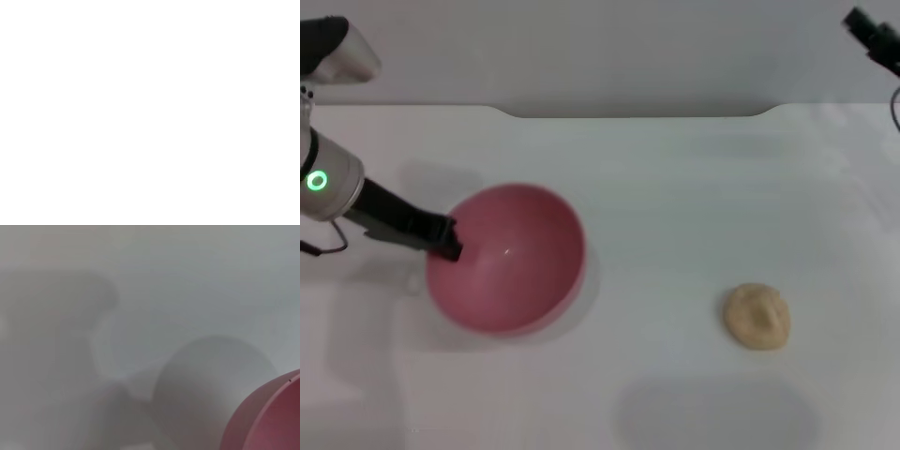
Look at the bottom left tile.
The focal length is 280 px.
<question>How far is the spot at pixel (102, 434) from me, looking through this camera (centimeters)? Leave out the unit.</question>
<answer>22.1</answer>
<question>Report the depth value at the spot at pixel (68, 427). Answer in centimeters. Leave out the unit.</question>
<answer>21.6</answer>
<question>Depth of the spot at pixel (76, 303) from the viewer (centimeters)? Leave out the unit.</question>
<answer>24.1</answer>
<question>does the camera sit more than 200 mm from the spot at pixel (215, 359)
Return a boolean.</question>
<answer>True</answer>
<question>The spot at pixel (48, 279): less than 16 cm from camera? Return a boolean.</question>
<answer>False</answer>
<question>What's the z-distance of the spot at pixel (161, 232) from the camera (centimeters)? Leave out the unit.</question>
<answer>28.1</answer>
